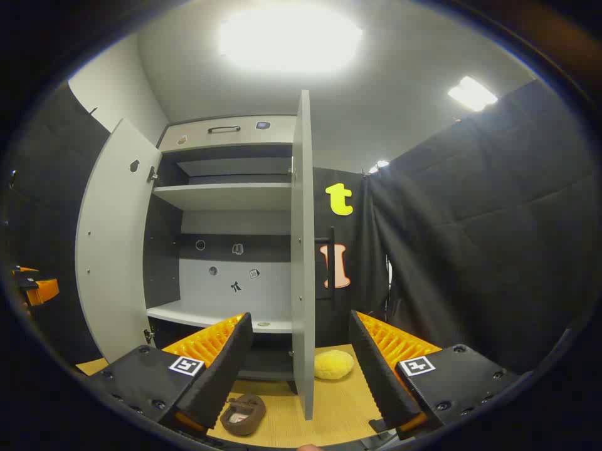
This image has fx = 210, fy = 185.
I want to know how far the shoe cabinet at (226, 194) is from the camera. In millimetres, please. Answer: 616 millimetres
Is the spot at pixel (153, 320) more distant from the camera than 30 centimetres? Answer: Yes
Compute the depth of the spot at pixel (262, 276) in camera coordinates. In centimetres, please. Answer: 75.9 centimetres
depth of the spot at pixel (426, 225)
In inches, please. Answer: 36.1 inches
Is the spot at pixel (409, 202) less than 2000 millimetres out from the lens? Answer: Yes
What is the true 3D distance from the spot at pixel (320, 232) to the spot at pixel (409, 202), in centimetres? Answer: 59.1 centimetres
